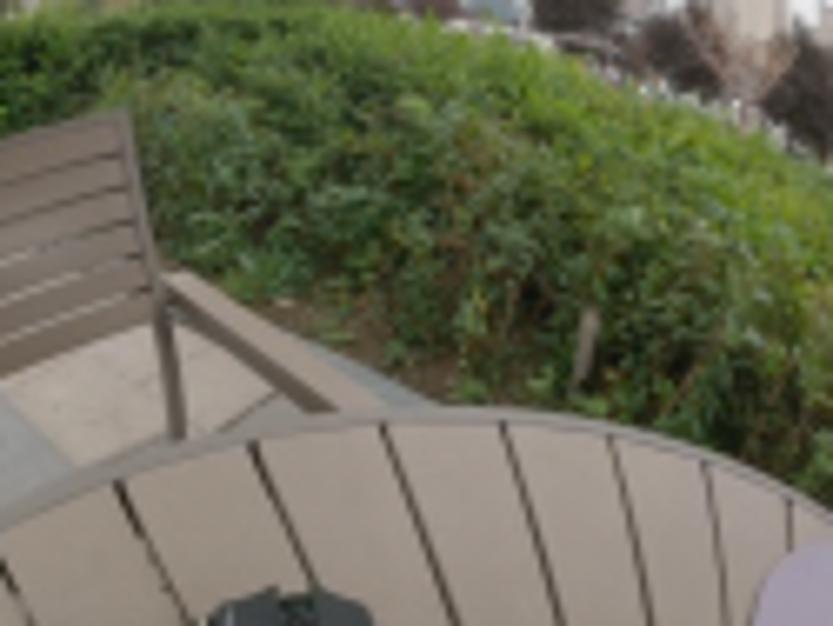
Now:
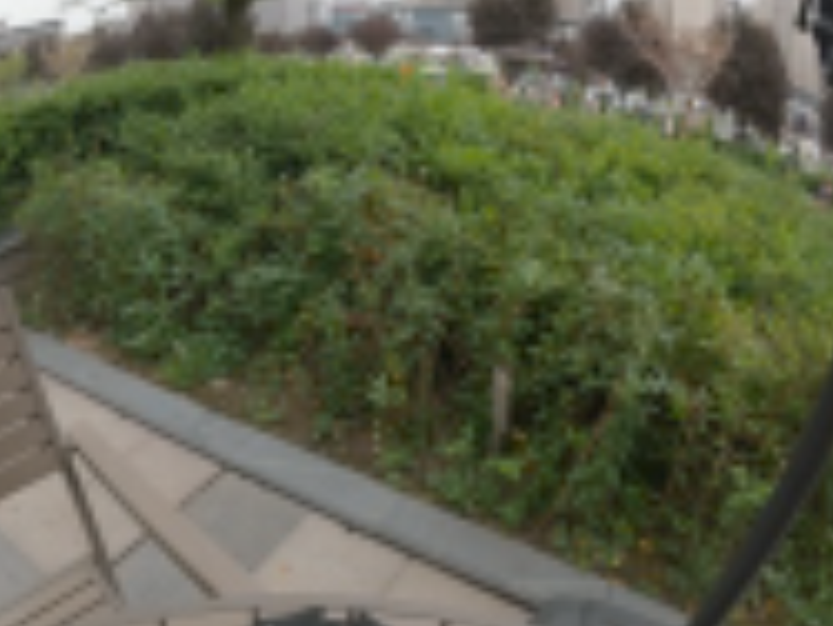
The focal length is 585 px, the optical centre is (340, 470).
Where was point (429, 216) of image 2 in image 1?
[524, 154]
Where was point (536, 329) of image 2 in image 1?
[629, 276]
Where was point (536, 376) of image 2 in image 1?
[623, 323]
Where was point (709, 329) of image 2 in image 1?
[796, 298]
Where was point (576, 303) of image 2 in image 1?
[669, 255]
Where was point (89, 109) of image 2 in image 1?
[160, 32]
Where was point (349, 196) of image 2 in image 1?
[444, 124]
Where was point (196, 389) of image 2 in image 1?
[260, 306]
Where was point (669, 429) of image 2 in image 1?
[747, 395]
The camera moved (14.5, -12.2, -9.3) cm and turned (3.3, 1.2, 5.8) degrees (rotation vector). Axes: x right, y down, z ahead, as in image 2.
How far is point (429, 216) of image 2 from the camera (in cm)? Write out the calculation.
Match in image 1: (524, 154)
Lens distortion: too large to triangulate
Depth by eye: about 155.9 cm
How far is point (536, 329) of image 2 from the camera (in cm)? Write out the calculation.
Match in image 1: (629, 276)
Lens distortion: too large to triangulate
Depth by eye: about 142.1 cm
